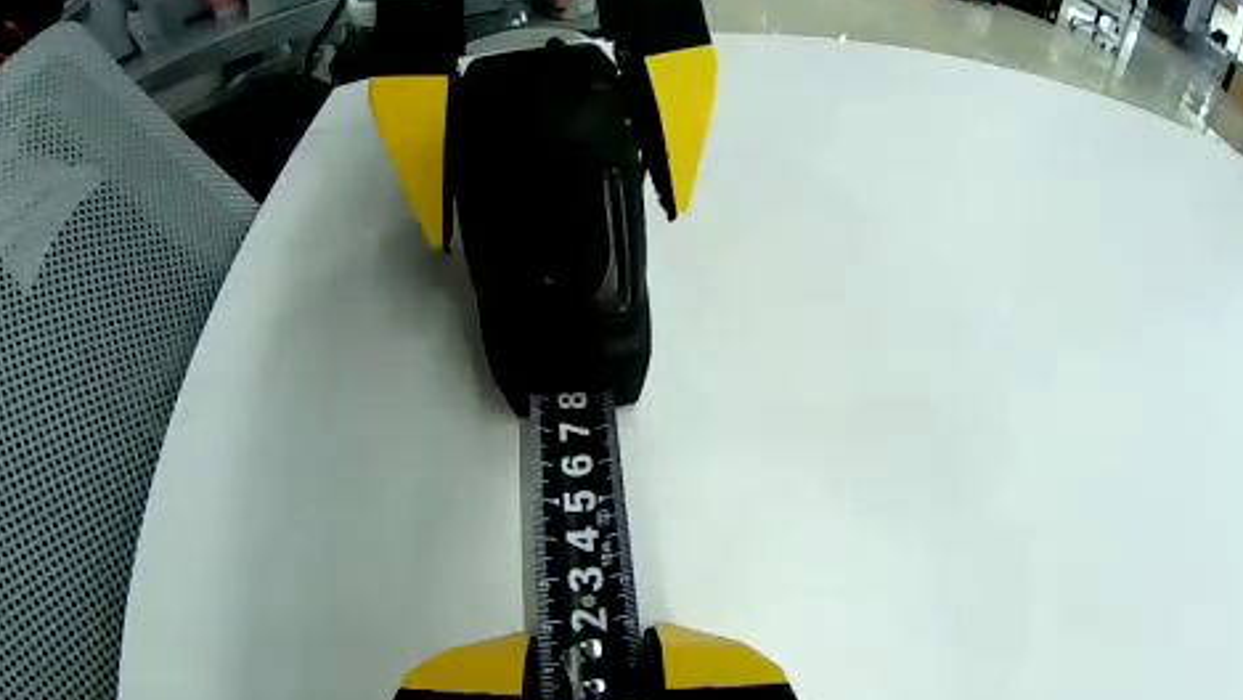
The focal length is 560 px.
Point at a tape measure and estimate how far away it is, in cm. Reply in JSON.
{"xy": [587, 635], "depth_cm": 11.7}
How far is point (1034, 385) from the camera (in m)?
0.158
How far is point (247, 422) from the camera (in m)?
0.168
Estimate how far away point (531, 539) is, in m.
0.142
